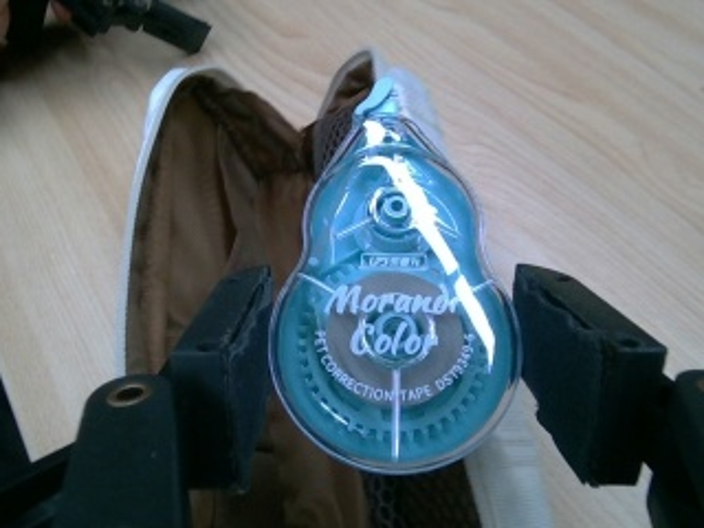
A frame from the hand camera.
Prompt: Roughly how far is the spot at pixel column 333, row 23 from the spot at pixel column 463, row 392 in the actual scene in millimeters? A rough figure will do.
Response: My estimate is 330 mm.

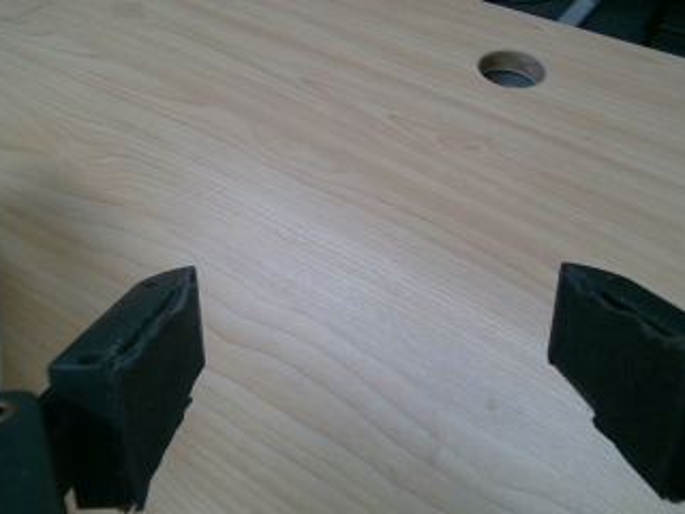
Prompt: Roughly how far is the spot at pixel column 18, row 373 from the spot at pixel column 73, row 418 in the actual scene in millimeters? A rough figure will do.
Response: My estimate is 194 mm.

